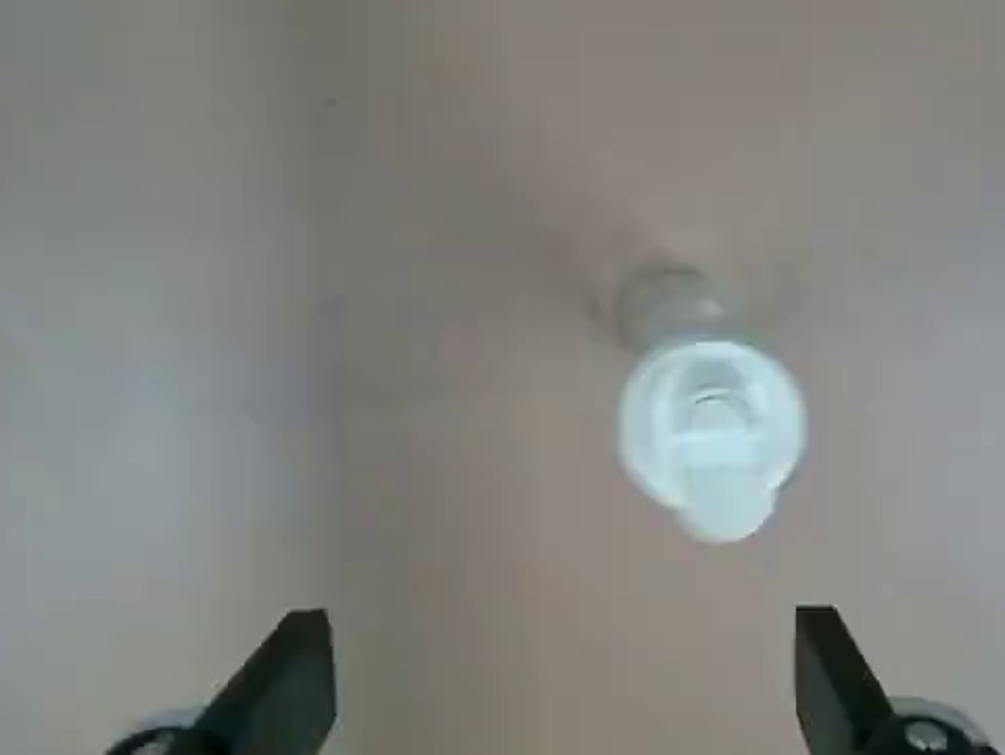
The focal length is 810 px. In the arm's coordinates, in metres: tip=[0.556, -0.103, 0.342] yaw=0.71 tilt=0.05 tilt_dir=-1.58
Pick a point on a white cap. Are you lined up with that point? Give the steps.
White cap: at (711, 423)
Going straight down, the gripper lands at: (620, 338)
Offset right in the image ≈ 0.034 m
Offset up in the image ≈ 0.014 m (measured parallel to the ground, though from here the point appears below the landing spot)
Image right, in the arm's axes = (cos(yaw), sin(yaw)) = (cos(0.71), sin(0.71)) = (0.758, 0.652)
Image up, in the arm's axes = (-sin(yaw), cos(yaw)) = (-0.652, 0.758)
Move = offset right × image right + offset up × image up = 0.034 × (0.758, 0.652) + 0.014 × (-0.652, 0.758) = (0.017, 0.033) m
New position = tip + move = (0.556, -0.103) + (0.017, 0.033) = (0.573, -0.070) m
Length of the move = √(0.017² + 0.033²) = 0.037 m
Lined up (within 0.02 m)? 0.037 ≥ 0.02, so no
